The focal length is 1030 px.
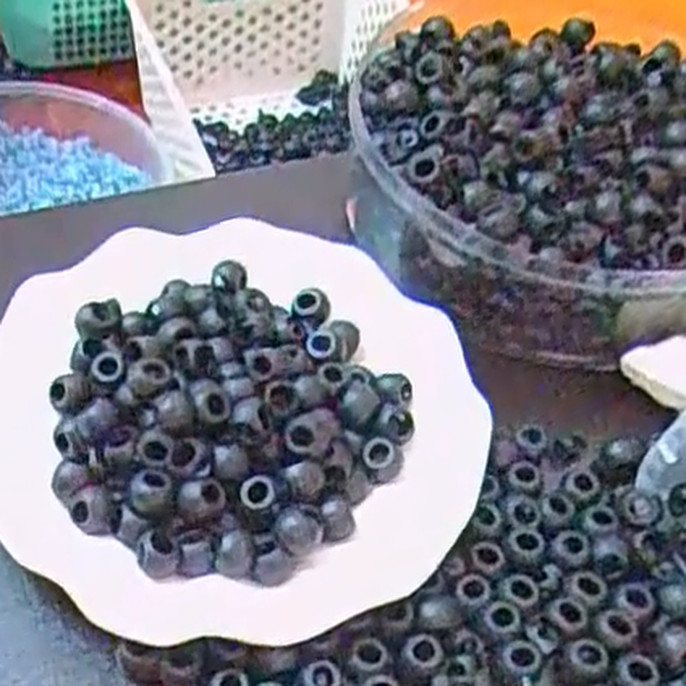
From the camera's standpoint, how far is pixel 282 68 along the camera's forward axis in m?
0.888

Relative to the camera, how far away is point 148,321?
39.3 cm

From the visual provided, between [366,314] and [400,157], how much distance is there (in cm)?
7.2

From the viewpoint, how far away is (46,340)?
37.9cm

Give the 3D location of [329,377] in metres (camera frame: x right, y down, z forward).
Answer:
(-0.005, 0.013, 0.379)

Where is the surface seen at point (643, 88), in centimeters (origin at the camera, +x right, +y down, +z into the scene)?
(12.7, -10.7, 46.4)

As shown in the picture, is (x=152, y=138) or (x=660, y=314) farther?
(x=152, y=138)

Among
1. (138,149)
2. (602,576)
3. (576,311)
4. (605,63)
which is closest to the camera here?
(602,576)

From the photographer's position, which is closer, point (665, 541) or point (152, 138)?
point (665, 541)

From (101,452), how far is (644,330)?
0.216 metres

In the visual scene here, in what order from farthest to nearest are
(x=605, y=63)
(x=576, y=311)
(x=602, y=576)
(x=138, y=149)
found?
1. (x=138, y=149)
2. (x=605, y=63)
3. (x=576, y=311)
4. (x=602, y=576)

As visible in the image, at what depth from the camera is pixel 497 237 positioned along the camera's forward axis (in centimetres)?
40.0

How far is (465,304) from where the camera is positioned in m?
0.434

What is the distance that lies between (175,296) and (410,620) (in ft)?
0.508

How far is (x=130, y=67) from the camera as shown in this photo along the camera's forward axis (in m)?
0.891

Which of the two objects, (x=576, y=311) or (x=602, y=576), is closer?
(x=602, y=576)

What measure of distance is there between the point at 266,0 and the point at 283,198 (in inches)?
16.11

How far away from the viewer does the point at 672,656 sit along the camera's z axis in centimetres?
33.7

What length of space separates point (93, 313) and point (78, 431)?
54 millimetres

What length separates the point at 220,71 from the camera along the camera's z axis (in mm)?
889

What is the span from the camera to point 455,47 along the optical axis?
465 millimetres

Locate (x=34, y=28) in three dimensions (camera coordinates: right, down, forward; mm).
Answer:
(-264, -268, 888)

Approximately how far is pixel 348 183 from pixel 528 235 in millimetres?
118
